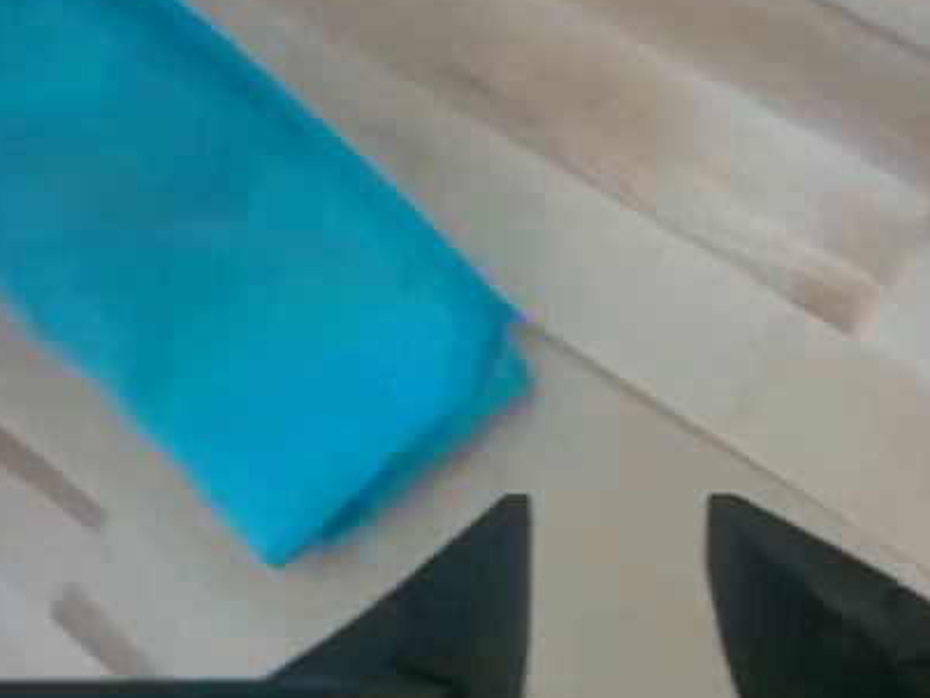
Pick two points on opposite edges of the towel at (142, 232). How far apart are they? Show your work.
Real size ≈ 12.0 cm
Edges: (41, 338), (279, 90)
Apparent size = √((279 - 41)² + (338 - 90)²) = 344 px
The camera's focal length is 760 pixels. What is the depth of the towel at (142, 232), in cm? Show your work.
Distance from the camera = focal length · real size / apparent size = 760 · 12.0 / 344 = 26.5 cm
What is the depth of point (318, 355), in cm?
23.8
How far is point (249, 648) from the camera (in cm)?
24.5
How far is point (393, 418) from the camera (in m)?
0.230
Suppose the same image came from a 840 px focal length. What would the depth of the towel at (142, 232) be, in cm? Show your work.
Distance from the camera = focal length · real size / apparent size = 840 · 12.0 / 344 = 29.3 cm
